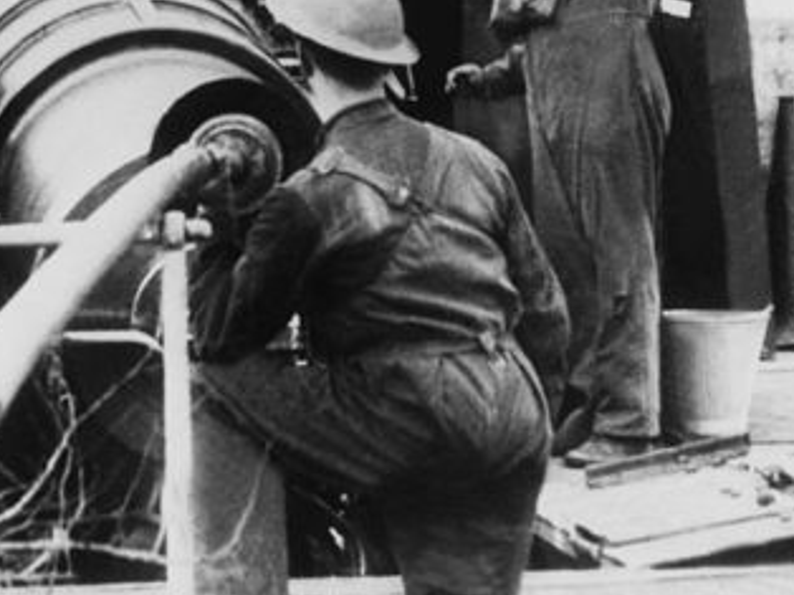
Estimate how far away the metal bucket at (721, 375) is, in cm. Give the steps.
Edge pixels: (715, 310), (715, 439)
Physical size ~ 34.2 cm
Size in pixels = 439 - 310 = 129 px
Focal length ~ 2380 px
Depth = focal length * physical size / size in pixels = 2380 * 34.2 / 129 = 631.0 cm
